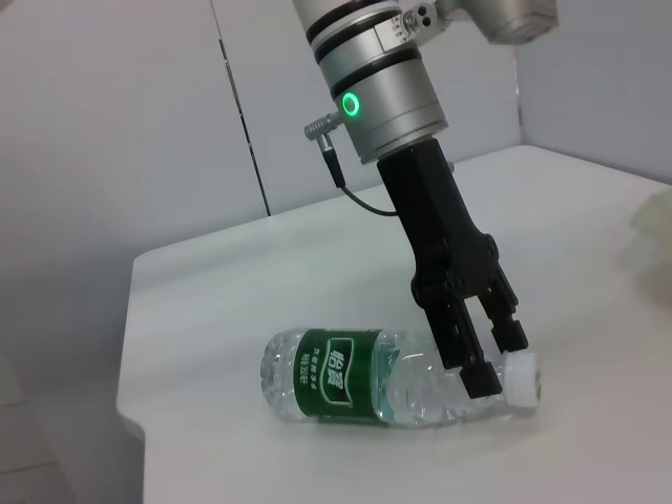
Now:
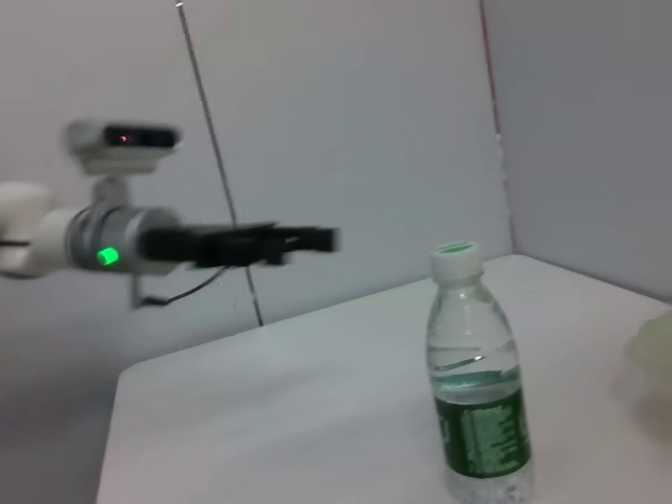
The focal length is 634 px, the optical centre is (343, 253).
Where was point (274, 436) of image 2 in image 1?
[287, 308]
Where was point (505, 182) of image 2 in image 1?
[517, 68]
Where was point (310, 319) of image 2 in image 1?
[318, 208]
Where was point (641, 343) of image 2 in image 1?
[645, 215]
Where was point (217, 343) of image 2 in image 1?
[228, 230]
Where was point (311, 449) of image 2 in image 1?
[322, 319]
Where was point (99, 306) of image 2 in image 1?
[110, 191]
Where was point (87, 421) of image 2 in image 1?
[105, 303]
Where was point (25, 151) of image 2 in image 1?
[28, 30]
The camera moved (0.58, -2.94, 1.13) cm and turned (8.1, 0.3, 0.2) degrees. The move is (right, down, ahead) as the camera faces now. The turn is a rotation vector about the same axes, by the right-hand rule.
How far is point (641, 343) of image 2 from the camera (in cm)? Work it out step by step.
In image 1: (645, 215)
Lens distortion: small
Without the rotation = (645, 215) rotated by (-8.1, -0.3, -0.2) degrees = (641, 304)
Shift in y = 304 - 343 = -39 px
Pixels from centre = 304 - 253 = 51 px
Depth = (focal length * move down - pixels from centre * move ahead) / shift = (634 * (-2.94) - 51 * 1.13) / (-39) = (-1863.96 - 57.63) / (-39) = -1921.59 / (-39) = 49.3 cm
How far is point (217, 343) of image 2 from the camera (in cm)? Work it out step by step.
In image 1: (228, 230)
Lens distortion: small
Without the rotation = (228, 230) rotated by (-8.1, -0.3, -0.2) degrees = (224, 320)
Shift in y = 320 - 343 = -23 px
Pixels from centre = 320 - 253 = 67 px
Depth = (focal length * move down - pixels from centre * move ahead) / shift = (634 * (-2.94) - 67 * 1.13) / (-23) = (-1863.96 - 75.71) / (-23) = -1939.67 / (-23) = 84.3 cm
